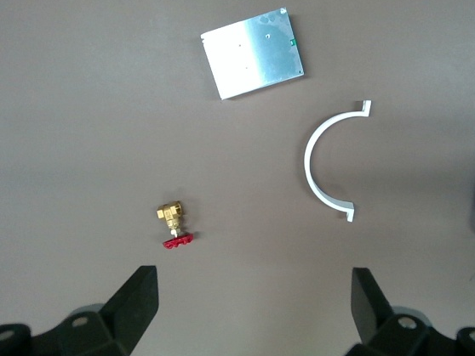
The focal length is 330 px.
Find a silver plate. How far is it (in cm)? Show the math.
Pixel: (252, 53)
Endpoints: (210, 67), (294, 40)
Apparent size = sqrt((294 - 210)^2 + (67 - 40)^2) = 88 px
Physical size ≈ 13.0 cm
Distance from the camera = focal length * physical size / apparent size = 330 * 13.0 / 88 = 48.8 cm
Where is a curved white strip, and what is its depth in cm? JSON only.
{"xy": [343, 206], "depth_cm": 54.6}
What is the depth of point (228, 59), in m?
0.486
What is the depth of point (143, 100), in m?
0.541
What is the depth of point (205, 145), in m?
0.554
